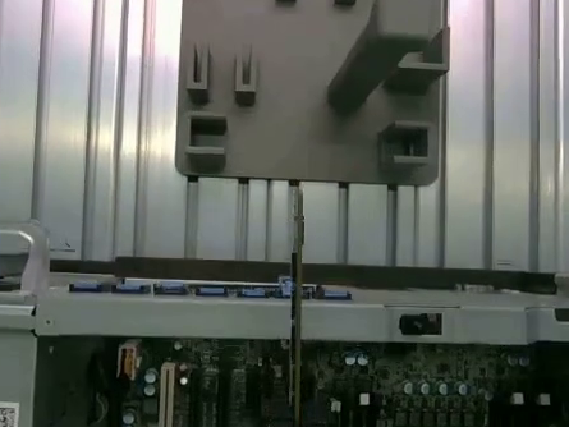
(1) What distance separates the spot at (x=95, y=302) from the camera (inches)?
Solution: That's 8.5 inches.
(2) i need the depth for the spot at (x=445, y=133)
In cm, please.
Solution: Close to 41.7 centimeters.
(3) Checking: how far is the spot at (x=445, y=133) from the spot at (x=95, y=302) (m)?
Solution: Approximately 0.311 meters.
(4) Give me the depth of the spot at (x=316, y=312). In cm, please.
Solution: The depth is 22.6 centimeters.
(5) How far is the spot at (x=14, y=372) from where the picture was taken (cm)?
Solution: It's 21.6 centimeters away.
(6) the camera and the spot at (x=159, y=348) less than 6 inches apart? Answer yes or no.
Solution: No
